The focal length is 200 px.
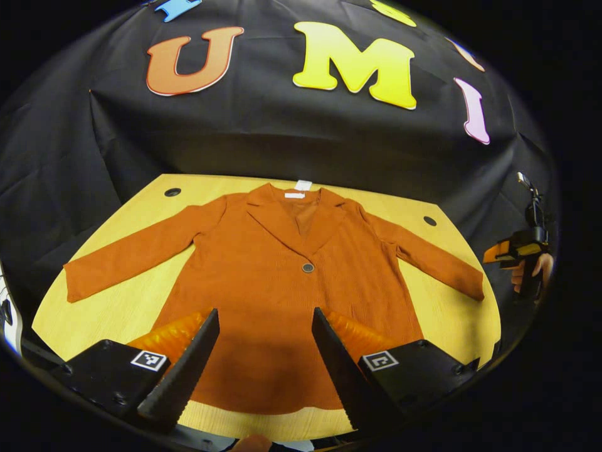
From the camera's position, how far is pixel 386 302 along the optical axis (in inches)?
11.73

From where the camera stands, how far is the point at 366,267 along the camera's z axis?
357 millimetres

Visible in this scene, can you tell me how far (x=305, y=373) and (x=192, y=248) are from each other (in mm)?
326

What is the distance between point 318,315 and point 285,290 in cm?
17.9

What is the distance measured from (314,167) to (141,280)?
0.55 m

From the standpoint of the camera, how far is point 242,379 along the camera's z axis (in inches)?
6.90

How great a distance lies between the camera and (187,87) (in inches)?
14.29

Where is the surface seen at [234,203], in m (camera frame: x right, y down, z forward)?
(-0.169, -0.068, 0.489)

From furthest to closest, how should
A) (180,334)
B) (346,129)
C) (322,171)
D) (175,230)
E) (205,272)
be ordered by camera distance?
(322,171), (346,129), (175,230), (205,272), (180,334)

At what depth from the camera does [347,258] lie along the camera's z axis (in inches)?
14.60

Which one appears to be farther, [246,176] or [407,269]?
[246,176]

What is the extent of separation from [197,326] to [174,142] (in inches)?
25.06

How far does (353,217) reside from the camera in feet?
1.59

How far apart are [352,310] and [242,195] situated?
414mm

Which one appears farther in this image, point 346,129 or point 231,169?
point 231,169

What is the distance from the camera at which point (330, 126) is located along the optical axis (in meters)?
0.47

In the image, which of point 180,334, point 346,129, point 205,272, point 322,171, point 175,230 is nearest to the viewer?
point 180,334

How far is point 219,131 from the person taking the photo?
47.1 cm

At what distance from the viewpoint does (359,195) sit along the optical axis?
61.0cm

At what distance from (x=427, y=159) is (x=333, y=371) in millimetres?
668

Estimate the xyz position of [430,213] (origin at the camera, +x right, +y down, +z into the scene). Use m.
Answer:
(0.448, -0.050, 0.584)

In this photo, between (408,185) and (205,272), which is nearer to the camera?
(205,272)

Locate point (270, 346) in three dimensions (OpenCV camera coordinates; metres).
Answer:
(-0.035, 0.186, 0.226)
